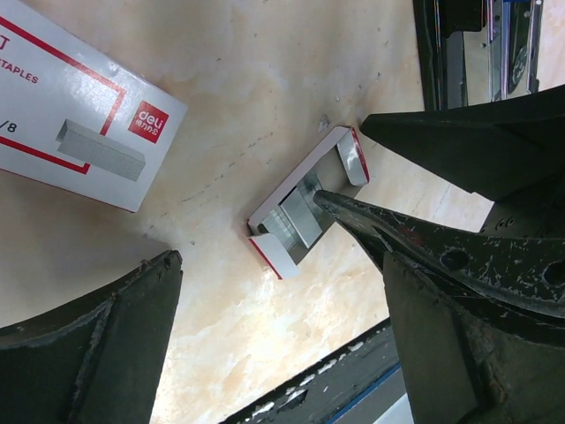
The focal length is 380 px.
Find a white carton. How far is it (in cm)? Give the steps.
Position in the image: (18, 99)
Edge pixels: (6, 169), (55, 24)
Apparent size = sqrt((55 - 6)^2 + (169 - 24)^2) = 153 px
Actual size ≈ 3.8 cm
Distance from the camera = focal length * actual size / apparent size = 380 * 3.8 / 153 = 9.4 cm
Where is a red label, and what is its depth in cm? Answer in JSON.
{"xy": [151, 118], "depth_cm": 11.6}
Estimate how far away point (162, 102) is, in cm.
11.6
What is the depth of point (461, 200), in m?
0.336
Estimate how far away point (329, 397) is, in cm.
29.2
